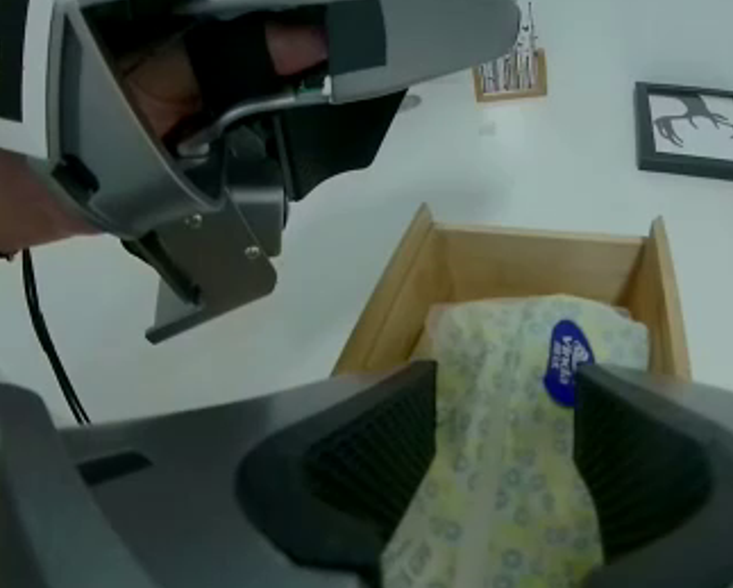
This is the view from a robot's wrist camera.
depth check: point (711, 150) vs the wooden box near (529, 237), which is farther Point (711, 150), by depth.
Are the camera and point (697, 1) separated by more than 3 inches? Yep.
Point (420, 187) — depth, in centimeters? Its depth is about 33.9 centimeters.
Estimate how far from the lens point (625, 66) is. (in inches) Somewhere near 11.2 inches.
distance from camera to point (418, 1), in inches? I'd estimate 3.1 inches.
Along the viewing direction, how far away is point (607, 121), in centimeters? Somewhere near 28.4 centimeters.
